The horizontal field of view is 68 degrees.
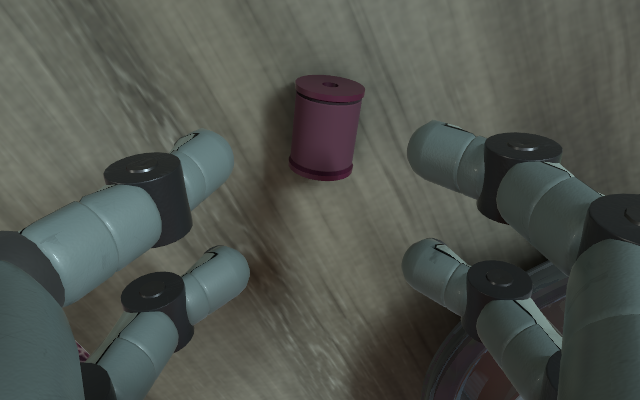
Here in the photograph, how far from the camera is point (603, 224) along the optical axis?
75 mm

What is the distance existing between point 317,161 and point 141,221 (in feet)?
0.283

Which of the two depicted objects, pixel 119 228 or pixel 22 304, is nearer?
pixel 22 304

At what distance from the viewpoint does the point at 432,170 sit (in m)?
0.117

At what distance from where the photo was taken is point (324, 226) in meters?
0.214

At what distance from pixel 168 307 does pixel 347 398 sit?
183 millimetres

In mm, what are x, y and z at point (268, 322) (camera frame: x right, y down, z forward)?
(-26, 62, 242)

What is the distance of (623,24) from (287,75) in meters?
0.124

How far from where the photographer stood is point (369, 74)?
181 mm

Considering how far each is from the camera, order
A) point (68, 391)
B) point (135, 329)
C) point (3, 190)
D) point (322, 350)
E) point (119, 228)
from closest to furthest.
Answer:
1. point (68, 391)
2. point (119, 228)
3. point (135, 329)
4. point (3, 190)
5. point (322, 350)

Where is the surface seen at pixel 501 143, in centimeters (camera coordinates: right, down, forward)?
(4.0, -1.3, 10.6)

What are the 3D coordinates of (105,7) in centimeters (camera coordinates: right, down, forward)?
(-7.5, -6.7, 16.7)

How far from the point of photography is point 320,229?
0.704 feet

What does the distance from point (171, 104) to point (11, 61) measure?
0.191 ft

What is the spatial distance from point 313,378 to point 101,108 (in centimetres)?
17.5

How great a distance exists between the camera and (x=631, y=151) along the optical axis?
199mm

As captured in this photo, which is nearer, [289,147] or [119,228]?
[119,228]

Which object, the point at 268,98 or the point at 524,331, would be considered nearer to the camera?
the point at 524,331

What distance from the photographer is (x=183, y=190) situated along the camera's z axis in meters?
0.106

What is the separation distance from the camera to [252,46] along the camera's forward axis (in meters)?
0.174

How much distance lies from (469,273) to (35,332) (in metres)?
0.099

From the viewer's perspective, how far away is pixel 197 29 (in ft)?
0.561

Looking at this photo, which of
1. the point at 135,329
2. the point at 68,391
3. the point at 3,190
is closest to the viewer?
the point at 68,391
